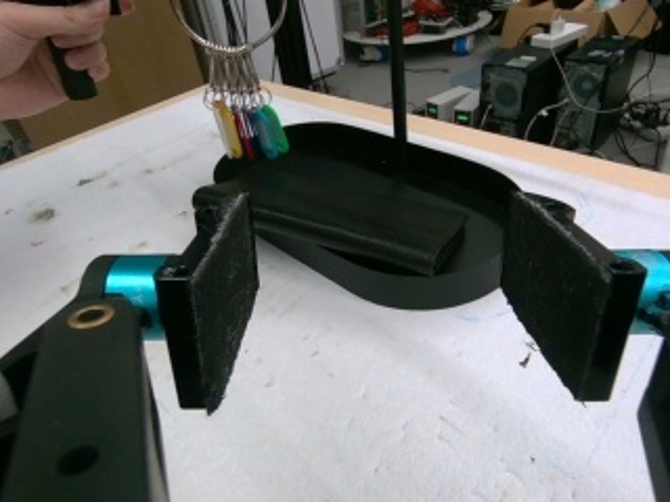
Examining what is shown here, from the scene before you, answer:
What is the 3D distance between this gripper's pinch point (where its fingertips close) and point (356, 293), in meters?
0.199

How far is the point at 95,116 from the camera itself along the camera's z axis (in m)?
1.675

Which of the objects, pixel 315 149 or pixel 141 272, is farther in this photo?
pixel 315 149

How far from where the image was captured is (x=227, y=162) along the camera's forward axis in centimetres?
44.5

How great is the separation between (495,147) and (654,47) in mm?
2321

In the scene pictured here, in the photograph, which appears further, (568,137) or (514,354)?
(568,137)

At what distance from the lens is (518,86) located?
1.446m

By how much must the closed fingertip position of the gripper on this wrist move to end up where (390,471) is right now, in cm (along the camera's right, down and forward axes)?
(1.6, 9.9, 10.3)

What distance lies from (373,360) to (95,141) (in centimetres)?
52.9

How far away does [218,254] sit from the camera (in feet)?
0.288

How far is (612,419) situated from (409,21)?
2927 millimetres

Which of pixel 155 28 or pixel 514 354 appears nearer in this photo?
pixel 514 354

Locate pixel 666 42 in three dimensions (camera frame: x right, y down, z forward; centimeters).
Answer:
(162.3, -101.9, 217.4)

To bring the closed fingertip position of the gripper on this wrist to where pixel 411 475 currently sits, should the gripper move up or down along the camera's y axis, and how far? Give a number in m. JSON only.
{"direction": "down", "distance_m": 0.099}

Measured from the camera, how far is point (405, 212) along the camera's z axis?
0.329m

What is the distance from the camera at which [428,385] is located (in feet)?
0.817

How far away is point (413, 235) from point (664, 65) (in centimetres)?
249.5

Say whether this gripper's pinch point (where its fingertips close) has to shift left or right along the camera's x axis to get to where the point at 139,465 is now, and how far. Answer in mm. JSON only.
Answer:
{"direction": "left", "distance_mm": 31}

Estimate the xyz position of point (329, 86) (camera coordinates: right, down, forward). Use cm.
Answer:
(-2.7, -89.5, 247.3)

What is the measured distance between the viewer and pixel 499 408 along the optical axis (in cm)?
23.2

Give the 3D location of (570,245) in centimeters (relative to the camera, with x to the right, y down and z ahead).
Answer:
(4.3, -0.1, 8.3)

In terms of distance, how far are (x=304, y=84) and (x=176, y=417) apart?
54.91 inches

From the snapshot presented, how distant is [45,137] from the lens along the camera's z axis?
1609 mm

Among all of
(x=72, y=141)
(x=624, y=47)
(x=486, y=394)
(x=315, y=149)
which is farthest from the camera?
(x=624, y=47)

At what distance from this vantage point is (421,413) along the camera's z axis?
23.7 centimetres

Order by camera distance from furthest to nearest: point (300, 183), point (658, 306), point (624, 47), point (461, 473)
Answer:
1. point (624, 47)
2. point (300, 183)
3. point (461, 473)
4. point (658, 306)

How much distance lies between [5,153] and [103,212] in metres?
1.681
